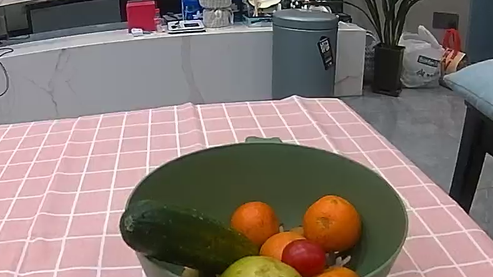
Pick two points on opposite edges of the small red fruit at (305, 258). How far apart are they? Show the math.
Physical size ≈ 3.1 cm
Opposite edges: (288, 244), (322, 272)
Size in pixels = √((322 − 288)² + (272 − 244)²) = 44 px
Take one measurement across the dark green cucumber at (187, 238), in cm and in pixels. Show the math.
Physical size ≈ 3.6 cm
Opposite edges: (181, 265), (195, 210)
Size in pixels = √((195 − 181)² + (265 − 210)²) = 57 px
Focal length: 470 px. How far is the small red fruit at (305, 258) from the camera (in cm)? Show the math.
Distance = focal length × physical size / size in pixels = 470 × 3.1 / 44 = 33.1 cm
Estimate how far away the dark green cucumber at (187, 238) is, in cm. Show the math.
Distance = focal length × physical size / size in pixels = 470 × 3.6 / 57 = 29.7 cm
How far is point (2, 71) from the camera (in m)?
1.69
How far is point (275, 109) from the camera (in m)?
0.71
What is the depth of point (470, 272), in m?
0.37
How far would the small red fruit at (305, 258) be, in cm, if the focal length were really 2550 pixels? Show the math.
Distance = focal length × physical size / size in pixels = 2550 × 3.1 / 44 = 179.7 cm
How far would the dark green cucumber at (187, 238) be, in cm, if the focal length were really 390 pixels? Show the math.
Distance = focal length × physical size / size in pixels = 390 × 3.6 / 57 = 24.6 cm
